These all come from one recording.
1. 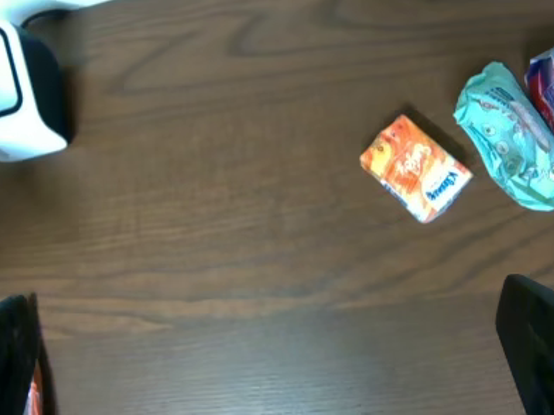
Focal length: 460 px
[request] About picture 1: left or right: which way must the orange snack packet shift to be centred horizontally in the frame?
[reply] left
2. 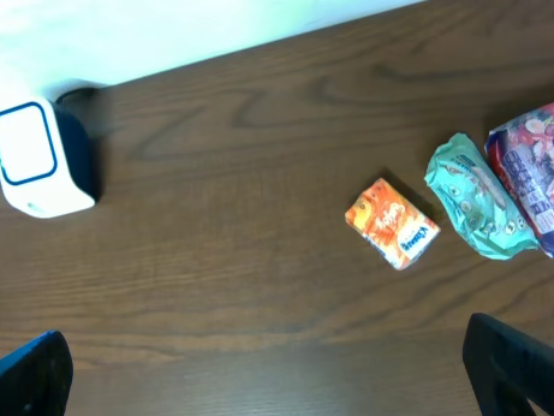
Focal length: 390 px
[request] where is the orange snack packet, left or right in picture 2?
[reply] right
